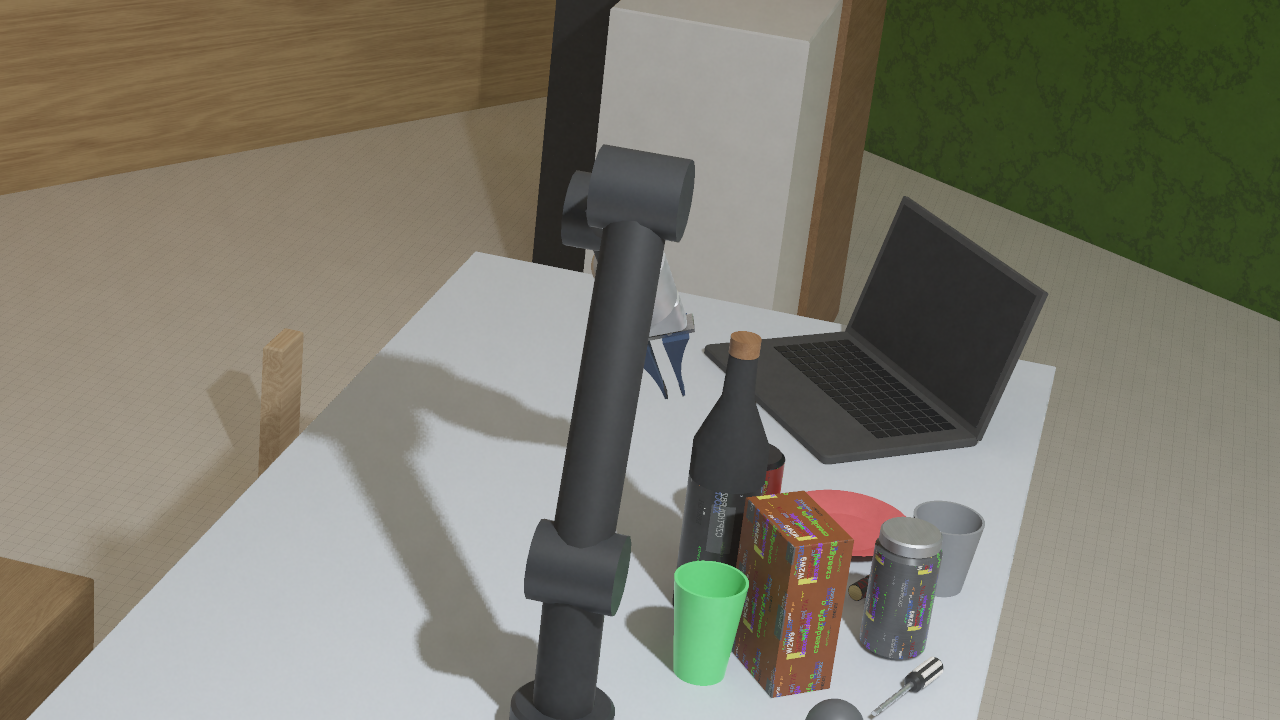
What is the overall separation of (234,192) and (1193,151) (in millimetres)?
2420

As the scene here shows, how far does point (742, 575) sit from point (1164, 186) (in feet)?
12.600

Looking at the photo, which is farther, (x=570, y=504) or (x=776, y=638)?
(x=776, y=638)

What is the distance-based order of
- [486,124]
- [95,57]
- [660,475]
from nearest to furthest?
1. [660,475]
2. [95,57]
3. [486,124]

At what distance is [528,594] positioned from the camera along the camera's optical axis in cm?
193.7

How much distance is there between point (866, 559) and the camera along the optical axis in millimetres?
2385

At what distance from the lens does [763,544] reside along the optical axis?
2.103 m

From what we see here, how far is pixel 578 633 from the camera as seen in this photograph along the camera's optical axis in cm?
194.6

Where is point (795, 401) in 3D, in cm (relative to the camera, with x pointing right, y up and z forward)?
(18.9, -5.1, 270.2)

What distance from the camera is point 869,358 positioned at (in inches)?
111.88

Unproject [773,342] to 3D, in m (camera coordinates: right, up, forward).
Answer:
(0.172, 0.023, 2.858)

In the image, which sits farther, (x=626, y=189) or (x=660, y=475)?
(x=660, y=475)

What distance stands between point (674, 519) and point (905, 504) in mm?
278

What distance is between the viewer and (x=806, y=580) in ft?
6.793

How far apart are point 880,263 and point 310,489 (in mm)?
867

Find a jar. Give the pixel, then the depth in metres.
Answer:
(901, 588), 2.162 metres

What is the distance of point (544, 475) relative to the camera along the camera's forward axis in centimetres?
248.2

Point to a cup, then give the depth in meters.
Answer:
(706,619), 2.083 meters

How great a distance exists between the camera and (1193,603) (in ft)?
13.681
